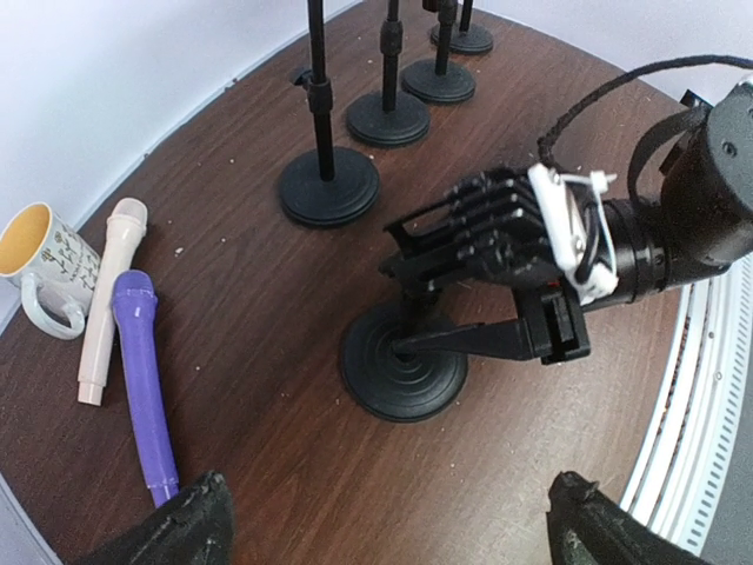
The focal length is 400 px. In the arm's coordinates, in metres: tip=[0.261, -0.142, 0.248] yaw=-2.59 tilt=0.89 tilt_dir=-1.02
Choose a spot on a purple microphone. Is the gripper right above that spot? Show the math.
Purple microphone: pixel (144, 389)
Going straight down, the gripper lands at: (391, 485)
Error right in the image: about -0.223 m
Error up in the image: about 0.065 m
Image right, in the arm's axes = (cos(yaw), sin(yaw)) = (cos(-2.59), sin(-2.59)) = (-0.852, -0.524)
Image up, in the arm's axes = (-sin(yaw), cos(yaw)) = (0.524, -0.852)
Move = error right * image right + error up * image up = -0.223 * (-0.852, -0.524) + 0.065 * (0.524, -0.852) = (0.224, 0.061) m
Goal = tip + move = (0.261, -0.142) + (0.224, 0.061) = (0.485, -0.081) m
Length of the move = sqrt(0.224^2 + 0.061^2) = 0.232 m
Lined up (within 0.02 m)? 0.232 >= 0.02, so no
